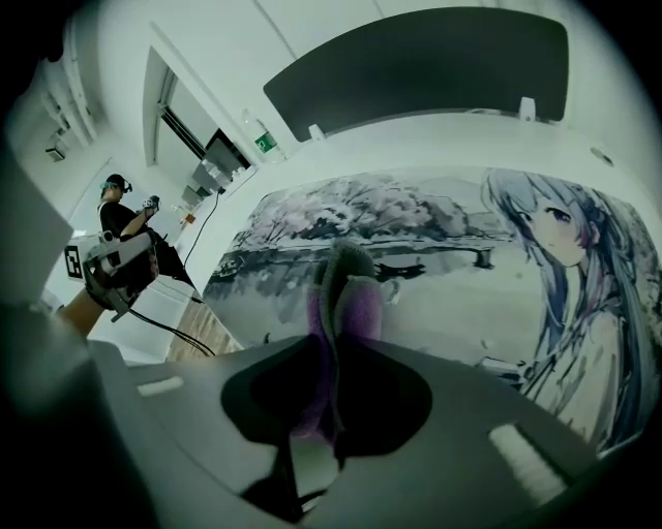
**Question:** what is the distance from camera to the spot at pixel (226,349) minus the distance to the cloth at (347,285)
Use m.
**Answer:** The offset in depth of the spot at pixel (226,349) relative to the cloth at (347,285) is 1.081 m.

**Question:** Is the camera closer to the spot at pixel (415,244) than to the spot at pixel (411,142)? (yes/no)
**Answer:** yes

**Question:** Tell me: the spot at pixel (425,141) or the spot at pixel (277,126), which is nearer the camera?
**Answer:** Out of the spot at pixel (425,141) and the spot at pixel (277,126), closest to the camera is the spot at pixel (425,141).

